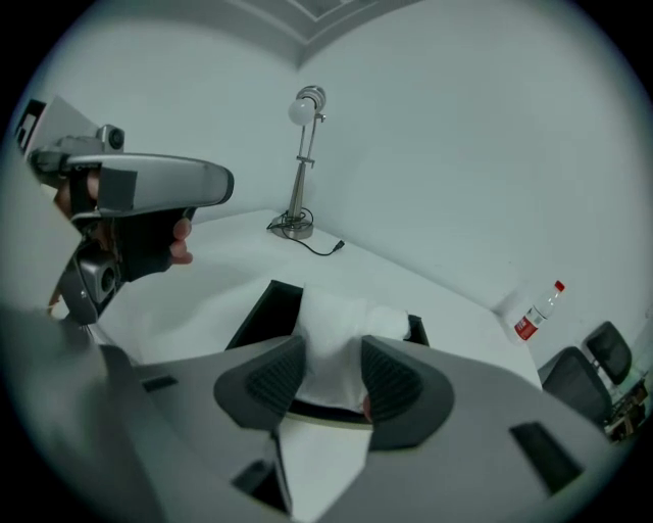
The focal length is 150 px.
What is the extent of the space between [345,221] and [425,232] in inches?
11.38

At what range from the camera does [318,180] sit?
57.7cm

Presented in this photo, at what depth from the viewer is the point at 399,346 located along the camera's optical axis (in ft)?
0.282

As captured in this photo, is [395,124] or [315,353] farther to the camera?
[395,124]

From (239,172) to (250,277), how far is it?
0.484m

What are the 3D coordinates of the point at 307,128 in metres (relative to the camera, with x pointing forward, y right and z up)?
(0.520, -0.089, 0.546)

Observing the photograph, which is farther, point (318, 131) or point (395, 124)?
point (318, 131)

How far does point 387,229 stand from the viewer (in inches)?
19.90

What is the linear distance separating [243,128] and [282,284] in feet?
2.129

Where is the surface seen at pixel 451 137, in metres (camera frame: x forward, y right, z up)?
(0.296, 0.347, 0.348)

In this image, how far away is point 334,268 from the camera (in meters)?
0.414

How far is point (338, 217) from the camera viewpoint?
590 mm

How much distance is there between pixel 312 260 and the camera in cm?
42.0

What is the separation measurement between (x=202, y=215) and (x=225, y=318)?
1.592 feet

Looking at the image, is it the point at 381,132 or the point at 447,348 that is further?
the point at 381,132

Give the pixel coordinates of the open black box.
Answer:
(255, 317)

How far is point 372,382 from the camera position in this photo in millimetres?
89

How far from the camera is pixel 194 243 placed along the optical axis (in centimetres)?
35.5
